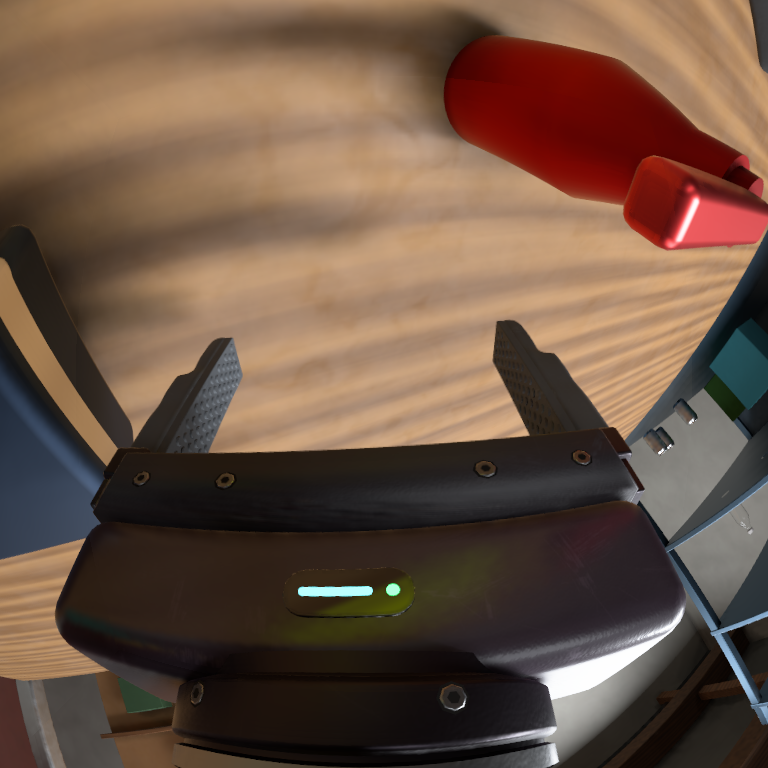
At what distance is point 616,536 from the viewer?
5.4 cm

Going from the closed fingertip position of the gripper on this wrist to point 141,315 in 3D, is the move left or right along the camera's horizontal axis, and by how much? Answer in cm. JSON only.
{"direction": "left", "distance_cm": 11.2}

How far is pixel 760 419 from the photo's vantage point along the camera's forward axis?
6.012 feet

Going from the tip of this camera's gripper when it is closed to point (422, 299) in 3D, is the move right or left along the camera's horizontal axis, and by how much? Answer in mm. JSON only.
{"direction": "right", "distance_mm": 33}

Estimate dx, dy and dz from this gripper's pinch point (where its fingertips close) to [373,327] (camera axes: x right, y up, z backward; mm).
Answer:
(1, 21, -87)

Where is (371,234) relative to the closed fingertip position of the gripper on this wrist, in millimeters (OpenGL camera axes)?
(1, 64, -35)

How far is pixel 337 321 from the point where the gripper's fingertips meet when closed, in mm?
76

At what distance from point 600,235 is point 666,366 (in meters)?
0.649

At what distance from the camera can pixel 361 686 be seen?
0.109ft

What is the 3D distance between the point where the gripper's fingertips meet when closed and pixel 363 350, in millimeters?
99

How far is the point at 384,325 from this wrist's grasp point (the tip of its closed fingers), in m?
0.094

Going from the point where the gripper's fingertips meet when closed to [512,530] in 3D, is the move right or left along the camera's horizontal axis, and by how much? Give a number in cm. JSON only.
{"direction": "right", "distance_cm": 2.9}

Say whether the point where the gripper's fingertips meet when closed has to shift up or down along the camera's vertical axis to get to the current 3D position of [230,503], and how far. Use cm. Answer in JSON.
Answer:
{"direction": "down", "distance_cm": 3.7}

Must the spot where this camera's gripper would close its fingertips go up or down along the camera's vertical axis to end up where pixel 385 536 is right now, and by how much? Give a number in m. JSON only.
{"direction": "down", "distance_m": 0.040}

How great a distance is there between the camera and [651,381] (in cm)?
74.7

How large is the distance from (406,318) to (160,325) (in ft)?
0.502

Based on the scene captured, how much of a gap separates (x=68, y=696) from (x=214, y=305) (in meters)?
4.077

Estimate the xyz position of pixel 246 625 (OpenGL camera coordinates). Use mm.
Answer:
(-19, -34, -46)

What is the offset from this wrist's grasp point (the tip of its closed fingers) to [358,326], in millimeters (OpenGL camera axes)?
(-8, 21, -81)

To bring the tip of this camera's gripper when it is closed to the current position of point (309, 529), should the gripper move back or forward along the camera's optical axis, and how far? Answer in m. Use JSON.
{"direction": "back", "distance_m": 0.100}
